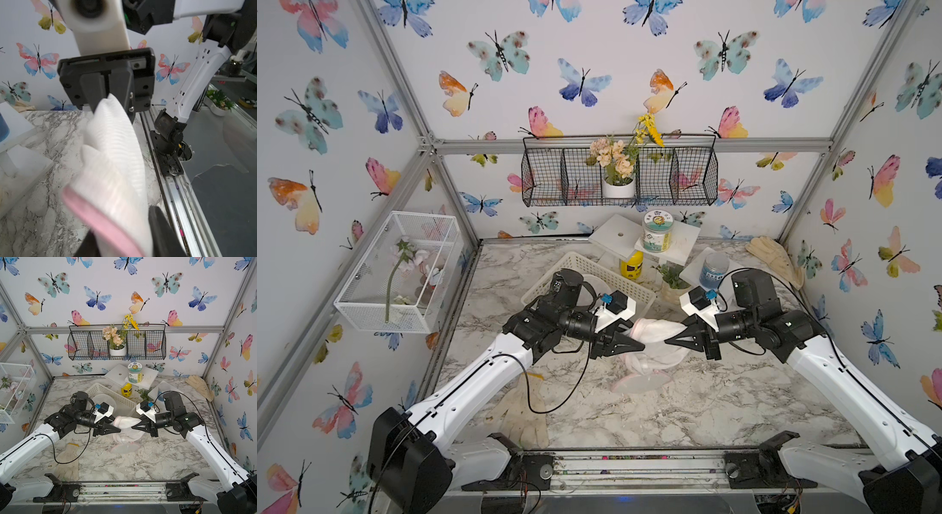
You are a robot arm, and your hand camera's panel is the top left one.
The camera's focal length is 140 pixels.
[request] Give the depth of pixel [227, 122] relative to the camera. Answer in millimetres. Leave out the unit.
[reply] 701
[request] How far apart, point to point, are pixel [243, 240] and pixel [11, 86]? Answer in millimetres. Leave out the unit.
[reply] 916
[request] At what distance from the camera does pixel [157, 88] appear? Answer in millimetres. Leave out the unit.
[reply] 717
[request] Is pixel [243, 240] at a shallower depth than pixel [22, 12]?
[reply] yes
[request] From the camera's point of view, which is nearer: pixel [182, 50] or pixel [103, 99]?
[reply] pixel [103, 99]
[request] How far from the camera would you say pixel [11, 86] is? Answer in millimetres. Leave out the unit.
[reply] 614
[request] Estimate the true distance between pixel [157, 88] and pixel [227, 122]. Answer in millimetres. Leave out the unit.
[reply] 369
